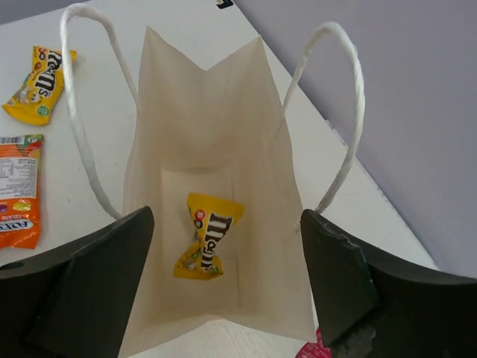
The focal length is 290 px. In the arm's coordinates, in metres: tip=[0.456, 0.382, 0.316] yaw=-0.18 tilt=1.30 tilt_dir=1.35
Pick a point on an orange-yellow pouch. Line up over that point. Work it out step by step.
Orange-yellow pouch: at (20, 152)
Going straight down, the gripper lands at: (199, 272)
Gap right in the picture: about -0.259 m
Gap up in the picture: about 0.151 m
Picture right, in the arm's axes = (cos(yaw), sin(yaw)) = (cos(-0.18), sin(-0.18)) = (0.984, -0.179)
Picture up, in the arm's axes = (-sin(yaw), cos(yaw)) = (0.179, 0.984)
Move = gap right * picture right + gap up * picture up = -0.259 * (0.984, -0.179) + 0.151 * (0.179, 0.984) = (-0.228, 0.195) m
New position = tip + move = (0.456, 0.382) + (-0.228, 0.195) = (0.228, 0.577) m
Distance to move = sqrt((-0.228)^2 + 0.195^2) = 0.300 m
Lined up before the move (within 0.02 m)? 0.300 >= 0.02, so no
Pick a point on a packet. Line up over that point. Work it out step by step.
Packet: at (30, 106)
Going straight down, the gripper lands at: (199, 272)
Gap right in the picture: about -0.269 m
Gap up in the picture: about 0.231 m
Picture right, in the arm's axes = (cos(yaw), sin(yaw)) = (cos(-0.18), sin(-0.18)) = (0.984, -0.179)
Picture up, in the arm's axes = (-sin(yaw), cos(yaw)) = (0.179, 0.984)
Move = gap right * picture right + gap up * picture up = -0.269 * (0.984, -0.179) + 0.231 * (0.179, 0.984) = (-0.223, 0.275) m
New position = tip + move = (0.456, 0.382) + (-0.223, 0.275) = (0.233, 0.657) m
Distance to move = sqrt((-0.223)^2 + 0.275^2) = 0.354 m
Lined up before the move (within 0.02 m)? 0.354 >= 0.02, so no
